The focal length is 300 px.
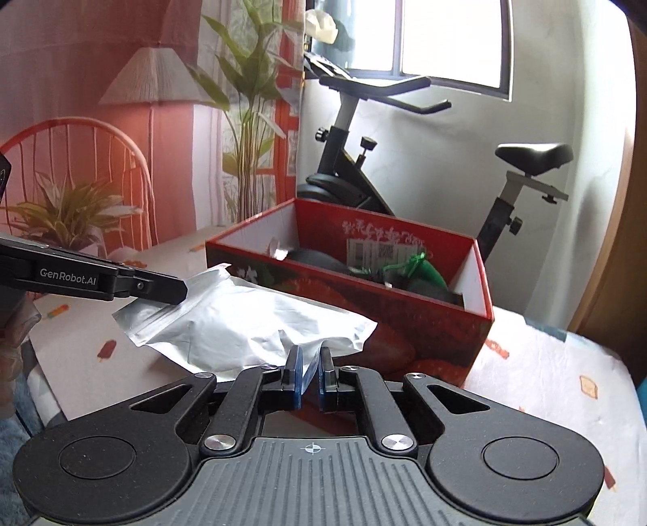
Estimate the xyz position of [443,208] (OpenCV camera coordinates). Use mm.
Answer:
(536, -296, 1092)

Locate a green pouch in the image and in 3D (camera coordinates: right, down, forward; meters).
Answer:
[425,271], at (0.151, -0.015, 0.373)

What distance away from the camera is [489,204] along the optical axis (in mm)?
977

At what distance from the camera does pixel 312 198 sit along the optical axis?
3.533 feet

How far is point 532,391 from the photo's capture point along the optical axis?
0.303m

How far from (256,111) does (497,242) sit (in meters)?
0.985

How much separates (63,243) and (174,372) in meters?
0.358

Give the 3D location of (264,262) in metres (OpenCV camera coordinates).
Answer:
(-0.044, -0.020, 0.302)

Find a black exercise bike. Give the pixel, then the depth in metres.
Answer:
[330,153], 0.984 metres

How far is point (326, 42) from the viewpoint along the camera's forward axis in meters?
1.098

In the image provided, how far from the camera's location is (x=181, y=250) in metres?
0.603

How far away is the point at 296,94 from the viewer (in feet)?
2.624

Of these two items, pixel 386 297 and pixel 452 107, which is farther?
pixel 452 107

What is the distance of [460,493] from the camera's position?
3.9 centimetres

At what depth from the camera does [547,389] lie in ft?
0.993

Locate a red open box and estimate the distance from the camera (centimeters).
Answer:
(404, 319), 26.0 centimeters

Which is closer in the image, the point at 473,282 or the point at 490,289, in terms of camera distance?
the point at 473,282

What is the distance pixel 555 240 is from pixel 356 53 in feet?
4.046

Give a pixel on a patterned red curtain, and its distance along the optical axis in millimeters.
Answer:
(121, 121), 434 millimeters

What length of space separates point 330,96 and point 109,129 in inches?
39.52

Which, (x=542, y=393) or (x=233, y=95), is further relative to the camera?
(x=233, y=95)

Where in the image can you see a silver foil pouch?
(242, 323)
